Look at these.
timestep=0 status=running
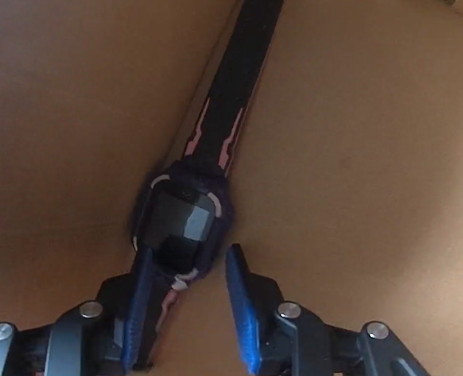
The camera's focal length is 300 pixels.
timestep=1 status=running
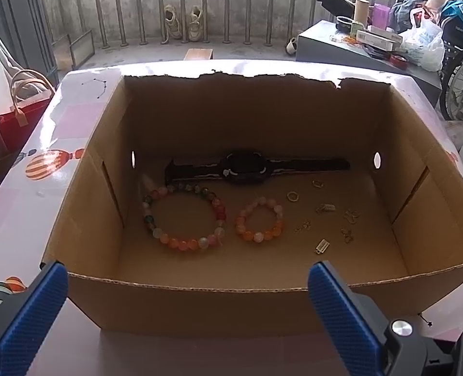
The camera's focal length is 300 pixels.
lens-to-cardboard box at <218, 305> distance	16.0 centimetres
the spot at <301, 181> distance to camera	34.5 centimetres
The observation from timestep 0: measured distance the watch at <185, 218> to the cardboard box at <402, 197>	11.0 centimetres
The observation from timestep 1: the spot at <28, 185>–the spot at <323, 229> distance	35.7 centimetres
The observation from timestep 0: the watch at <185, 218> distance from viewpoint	14.4 centimetres
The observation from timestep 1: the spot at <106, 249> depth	23.0 centimetres
